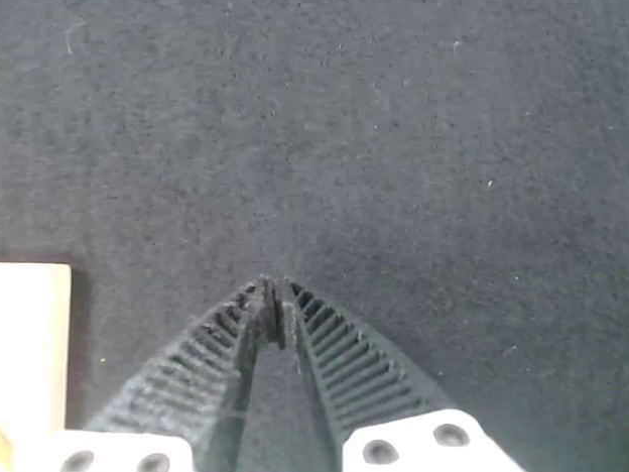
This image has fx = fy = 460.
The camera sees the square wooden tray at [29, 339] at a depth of 5.4 inches.
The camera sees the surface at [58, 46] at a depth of 5.9 inches.
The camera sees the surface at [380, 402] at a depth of 3.3 inches.
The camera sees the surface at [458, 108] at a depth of 5.9 inches.
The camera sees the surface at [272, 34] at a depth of 5.9 inches.
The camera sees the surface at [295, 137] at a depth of 5.8 inches.
